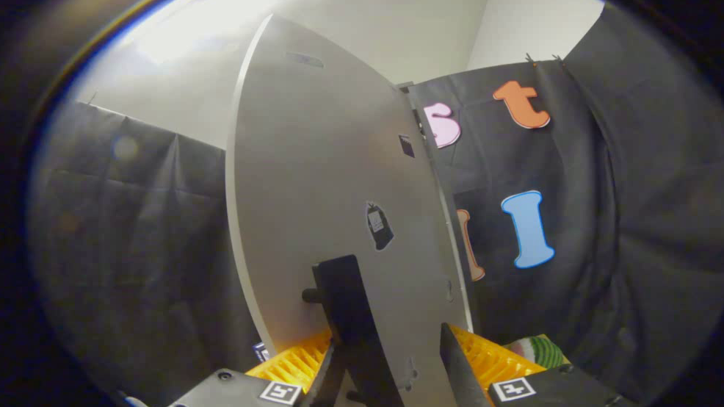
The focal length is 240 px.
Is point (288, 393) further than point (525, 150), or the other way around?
point (525, 150)

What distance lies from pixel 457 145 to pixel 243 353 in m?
1.29

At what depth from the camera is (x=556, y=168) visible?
63.3 centimetres

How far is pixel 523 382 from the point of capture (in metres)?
0.05

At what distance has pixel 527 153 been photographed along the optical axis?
0.70 meters

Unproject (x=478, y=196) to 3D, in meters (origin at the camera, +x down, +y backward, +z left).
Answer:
(-0.038, -0.809, -0.422)

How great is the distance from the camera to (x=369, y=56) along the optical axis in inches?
67.69

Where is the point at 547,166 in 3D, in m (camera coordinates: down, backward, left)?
(-0.176, -0.655, -0.636)

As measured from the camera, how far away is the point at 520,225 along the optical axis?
28.12 inches

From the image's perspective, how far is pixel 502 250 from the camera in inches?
29.83

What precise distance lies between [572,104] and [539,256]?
0.69 m

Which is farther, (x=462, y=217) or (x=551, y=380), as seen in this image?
(x=462, y=217)

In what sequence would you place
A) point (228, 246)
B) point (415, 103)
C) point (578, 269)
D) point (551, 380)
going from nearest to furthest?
1. point (551, 380)
2. point (415, 103)
3. point (578, 269)
4. point (228, 246)

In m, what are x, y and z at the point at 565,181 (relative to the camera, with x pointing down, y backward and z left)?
(-0.118, -0.611, -0.690)

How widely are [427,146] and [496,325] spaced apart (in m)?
0.87

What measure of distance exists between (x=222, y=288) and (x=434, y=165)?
0.92 metres

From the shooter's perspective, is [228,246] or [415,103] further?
[228,246]

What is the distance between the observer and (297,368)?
0.08 m

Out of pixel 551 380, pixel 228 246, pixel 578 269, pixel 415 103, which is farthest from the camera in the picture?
pixel 228 246

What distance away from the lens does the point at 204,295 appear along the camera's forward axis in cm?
70.8

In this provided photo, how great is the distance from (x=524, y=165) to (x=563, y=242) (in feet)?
1.14

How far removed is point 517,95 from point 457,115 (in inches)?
10.90

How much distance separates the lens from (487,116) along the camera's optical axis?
30.93 inches
